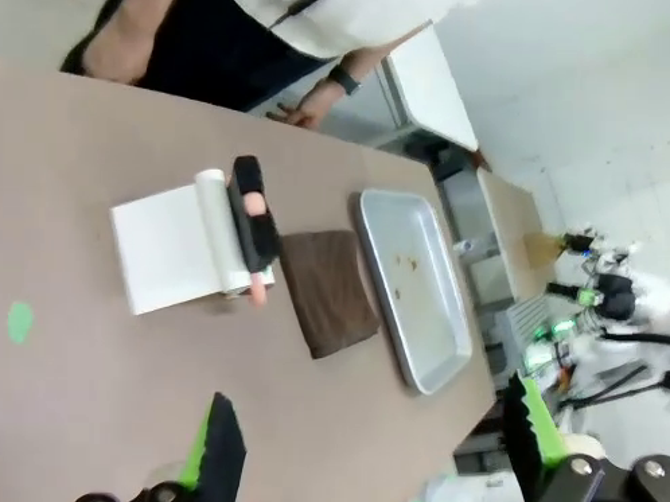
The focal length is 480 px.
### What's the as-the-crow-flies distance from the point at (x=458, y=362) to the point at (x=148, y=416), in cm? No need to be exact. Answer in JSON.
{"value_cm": 67}

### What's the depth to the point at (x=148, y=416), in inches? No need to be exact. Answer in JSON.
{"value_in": 15}

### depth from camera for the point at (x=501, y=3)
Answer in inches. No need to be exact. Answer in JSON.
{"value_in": 112}

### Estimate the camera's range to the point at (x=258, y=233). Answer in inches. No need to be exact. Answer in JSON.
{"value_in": 14}

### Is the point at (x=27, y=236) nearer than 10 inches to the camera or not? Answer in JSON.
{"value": false}

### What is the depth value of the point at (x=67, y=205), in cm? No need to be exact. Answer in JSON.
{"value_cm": 39}

